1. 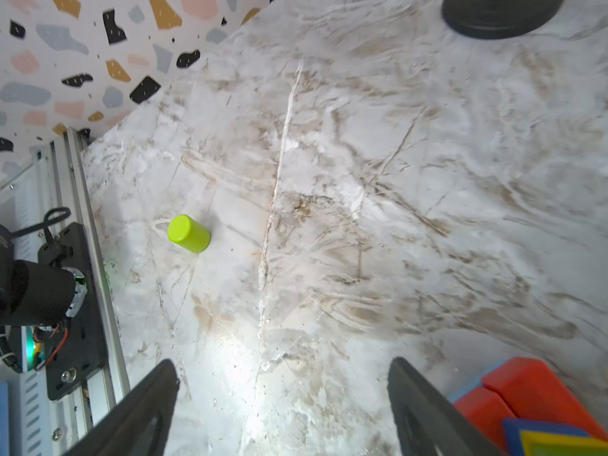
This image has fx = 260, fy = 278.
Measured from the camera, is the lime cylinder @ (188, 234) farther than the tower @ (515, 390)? Yes
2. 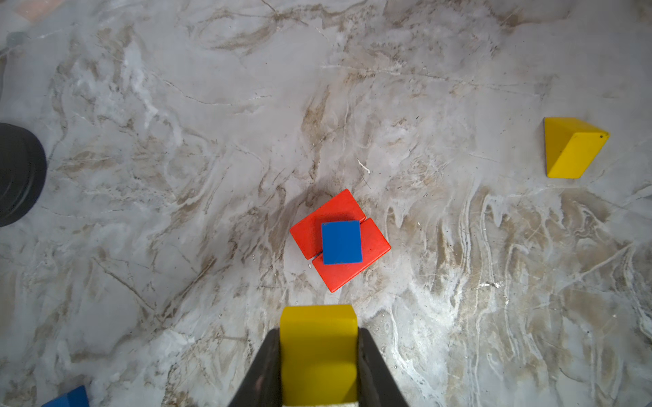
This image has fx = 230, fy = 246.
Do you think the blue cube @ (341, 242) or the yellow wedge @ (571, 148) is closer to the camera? The blue cube
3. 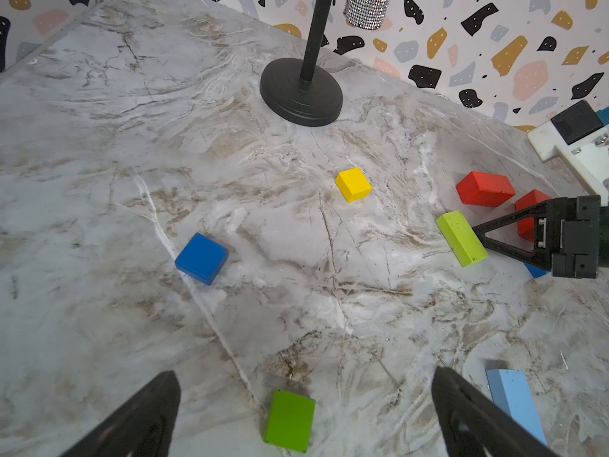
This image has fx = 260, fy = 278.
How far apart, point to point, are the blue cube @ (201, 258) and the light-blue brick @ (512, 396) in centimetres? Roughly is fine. 29 cm
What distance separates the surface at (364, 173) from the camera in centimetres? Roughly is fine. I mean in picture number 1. 28 cm
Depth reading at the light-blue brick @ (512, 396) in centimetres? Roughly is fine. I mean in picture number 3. 21 cm
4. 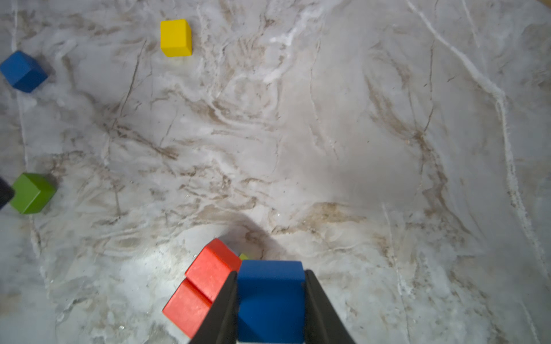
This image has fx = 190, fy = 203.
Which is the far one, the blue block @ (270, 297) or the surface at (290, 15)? The surface at (290, 15)
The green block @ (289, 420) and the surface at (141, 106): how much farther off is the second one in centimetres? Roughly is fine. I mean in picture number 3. 12 cm
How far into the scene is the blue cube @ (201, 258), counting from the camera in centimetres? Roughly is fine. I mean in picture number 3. 21 cm
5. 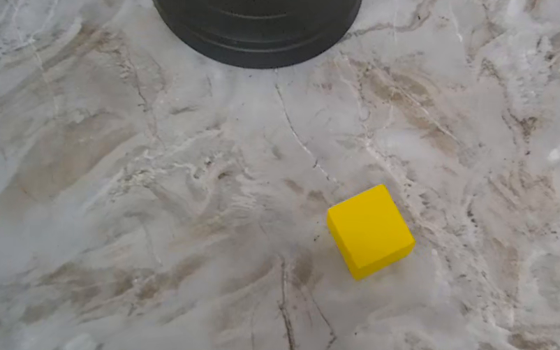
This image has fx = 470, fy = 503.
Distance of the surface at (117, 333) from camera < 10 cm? No
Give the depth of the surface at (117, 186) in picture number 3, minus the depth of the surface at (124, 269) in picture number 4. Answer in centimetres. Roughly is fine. 3 cm
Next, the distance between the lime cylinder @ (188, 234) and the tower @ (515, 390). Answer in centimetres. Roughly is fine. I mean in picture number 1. 27 cm
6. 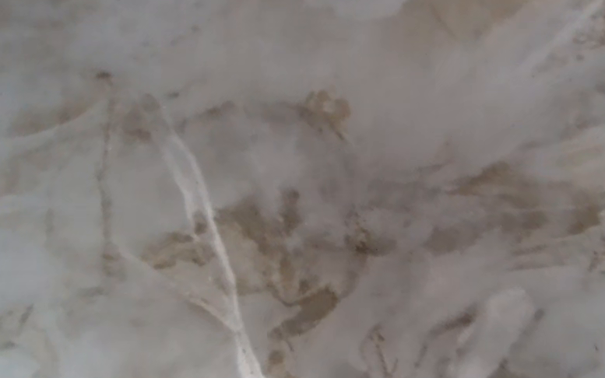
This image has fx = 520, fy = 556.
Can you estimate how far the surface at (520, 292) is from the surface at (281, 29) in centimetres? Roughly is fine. 9 cm
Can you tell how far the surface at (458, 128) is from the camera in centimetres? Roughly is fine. 14 cm
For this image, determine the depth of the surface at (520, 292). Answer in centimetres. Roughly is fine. 13 cm
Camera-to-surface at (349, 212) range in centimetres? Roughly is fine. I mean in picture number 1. 27 cm
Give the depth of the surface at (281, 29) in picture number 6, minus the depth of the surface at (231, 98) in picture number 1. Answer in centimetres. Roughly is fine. -21 cm
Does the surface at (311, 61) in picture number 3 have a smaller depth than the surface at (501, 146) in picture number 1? No
